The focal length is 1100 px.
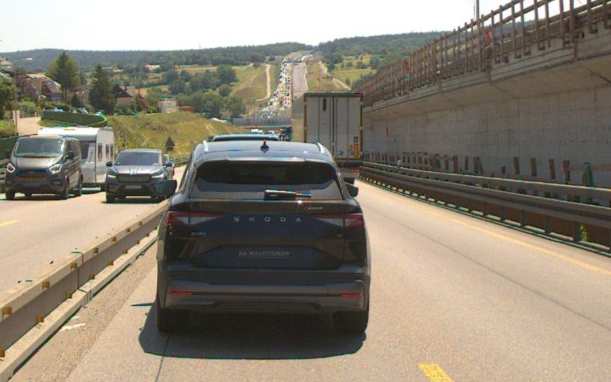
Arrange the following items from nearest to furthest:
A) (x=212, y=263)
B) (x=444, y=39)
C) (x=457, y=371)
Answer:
(x=457, y=371), (x=212, y=263), (x=444, y=39)

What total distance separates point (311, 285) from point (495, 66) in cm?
3065

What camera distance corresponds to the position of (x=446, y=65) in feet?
151

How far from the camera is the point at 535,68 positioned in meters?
33.1

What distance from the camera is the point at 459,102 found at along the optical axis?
161 ft

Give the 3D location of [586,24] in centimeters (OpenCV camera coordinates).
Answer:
(707, -400, 2789)

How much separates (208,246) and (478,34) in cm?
3219

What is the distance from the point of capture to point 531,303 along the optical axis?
11513 millimetres

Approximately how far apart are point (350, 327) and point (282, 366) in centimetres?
115

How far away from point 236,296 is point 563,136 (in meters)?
27.0

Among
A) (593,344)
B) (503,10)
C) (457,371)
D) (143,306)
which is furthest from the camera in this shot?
(503,10)

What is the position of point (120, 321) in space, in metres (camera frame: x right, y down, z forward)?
(-1.68, 1.13, 9.94)

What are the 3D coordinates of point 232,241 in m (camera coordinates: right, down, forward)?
(-0.56, 0.36, 8.30)

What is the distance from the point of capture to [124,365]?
7.94 metres

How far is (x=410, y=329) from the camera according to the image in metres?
9.73

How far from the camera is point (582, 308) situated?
11082 mm

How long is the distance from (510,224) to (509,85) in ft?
47.3

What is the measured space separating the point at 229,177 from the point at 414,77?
48322mm

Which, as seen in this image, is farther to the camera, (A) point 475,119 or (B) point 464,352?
(A) point 475,119

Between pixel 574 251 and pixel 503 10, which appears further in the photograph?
pixel 503 10

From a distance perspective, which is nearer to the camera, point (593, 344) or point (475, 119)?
point (593, 344)

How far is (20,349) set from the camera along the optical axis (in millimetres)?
7880

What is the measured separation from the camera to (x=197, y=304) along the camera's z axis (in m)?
8.34
